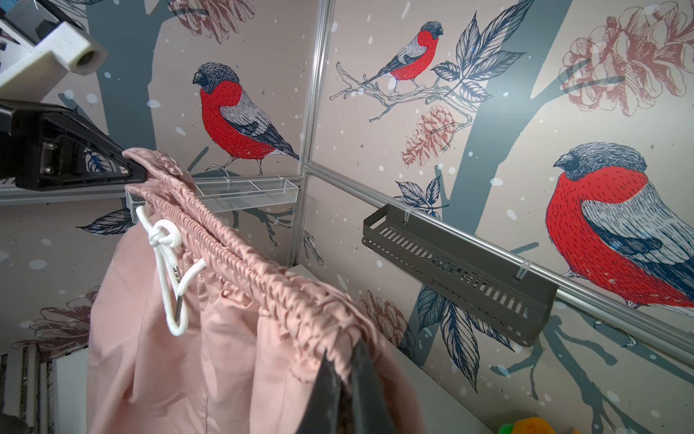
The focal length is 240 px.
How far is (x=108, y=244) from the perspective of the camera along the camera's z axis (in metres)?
0.612

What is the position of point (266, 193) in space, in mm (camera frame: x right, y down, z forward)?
(-265, -61, 816)

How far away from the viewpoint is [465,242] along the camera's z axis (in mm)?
574

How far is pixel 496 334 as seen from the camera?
1.989 feet

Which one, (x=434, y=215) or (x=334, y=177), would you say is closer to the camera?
(x=434, y=215)

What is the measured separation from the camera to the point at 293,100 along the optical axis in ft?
2.733

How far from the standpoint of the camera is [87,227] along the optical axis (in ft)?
1.875

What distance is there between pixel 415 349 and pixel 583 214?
1.805 ft

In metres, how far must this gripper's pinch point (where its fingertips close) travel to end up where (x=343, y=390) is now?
0.024

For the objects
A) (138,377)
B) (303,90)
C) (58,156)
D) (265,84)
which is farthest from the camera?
(303,90)

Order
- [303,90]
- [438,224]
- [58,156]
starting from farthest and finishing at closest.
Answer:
[303,90], [438,224], [58,156]

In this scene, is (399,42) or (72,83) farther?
(399,42)

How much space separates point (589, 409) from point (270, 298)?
753mm

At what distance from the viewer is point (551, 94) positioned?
0.484m

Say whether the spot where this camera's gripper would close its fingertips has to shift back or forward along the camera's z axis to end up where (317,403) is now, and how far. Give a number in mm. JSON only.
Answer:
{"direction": "back", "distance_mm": 30}

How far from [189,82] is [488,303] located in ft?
2.701

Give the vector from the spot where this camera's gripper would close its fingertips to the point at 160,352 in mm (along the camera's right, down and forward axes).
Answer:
(-149, 55, 103)

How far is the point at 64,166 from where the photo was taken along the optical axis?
226mm

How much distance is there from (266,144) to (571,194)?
0.813 metres

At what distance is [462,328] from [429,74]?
25.03 inches

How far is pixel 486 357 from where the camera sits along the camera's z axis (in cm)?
62.7

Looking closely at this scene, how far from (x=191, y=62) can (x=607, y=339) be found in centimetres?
107.0

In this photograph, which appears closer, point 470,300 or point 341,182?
point 470,300

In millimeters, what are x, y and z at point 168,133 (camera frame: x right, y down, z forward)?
(-455, -190, 623)

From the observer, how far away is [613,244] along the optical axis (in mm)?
451

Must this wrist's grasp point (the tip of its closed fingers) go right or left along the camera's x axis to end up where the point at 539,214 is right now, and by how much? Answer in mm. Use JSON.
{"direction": "right", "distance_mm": 414}

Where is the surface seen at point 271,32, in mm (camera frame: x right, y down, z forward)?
(-215, -492, 707)
